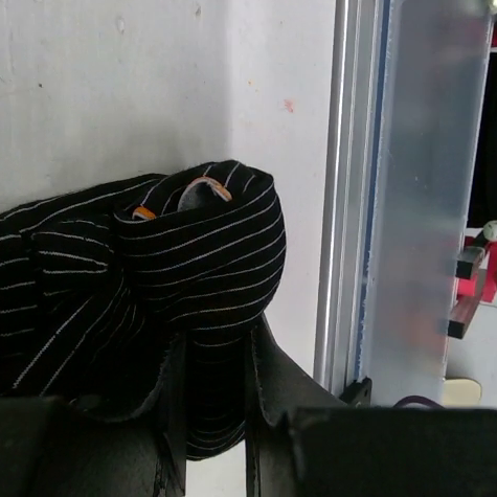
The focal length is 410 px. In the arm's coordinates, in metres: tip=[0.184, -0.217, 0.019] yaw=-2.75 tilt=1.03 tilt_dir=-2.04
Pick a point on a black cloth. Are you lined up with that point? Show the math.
Black cloth: pixel (63, 295)
Going straight down, the gripper lands at: (187, 304)
Gap right in the picture ~ -0.057 m
Gap up in the picture ~ 0.025 m
Picture right, in the arm's axes = (cos(yaw), sin(yaw)) = (cos(-2.75), sin(-2.75)) = (-0.924, -0.382)
Picture up, in the arm's axes = (-sin(yaw), cos(yaw)) = (0.382, -0.924)
Move = gap right * picture right + gap up * picture up = -0.057 * (-0.924, -0.382) + 0.025 * (0.382, -0.924) = (0.062, -0.001) m
New position = tip + move = (0.184, -0.217) + (0.062, -0.001) = (0.246, -0.218) m
Length of the move = sqrt(0.062**2 + (-0.001)**2) = 0.062 m
Lined up (within 0.02 m)? 0.062 >= 0.02, so no
